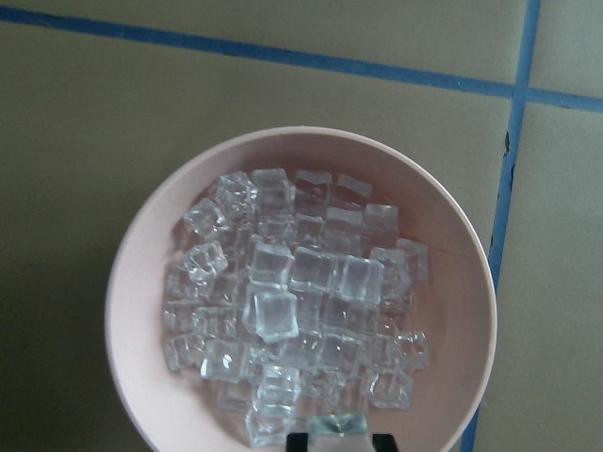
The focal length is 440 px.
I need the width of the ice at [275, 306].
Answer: About 0.9 in.
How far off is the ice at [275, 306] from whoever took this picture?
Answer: About 10.5 in.
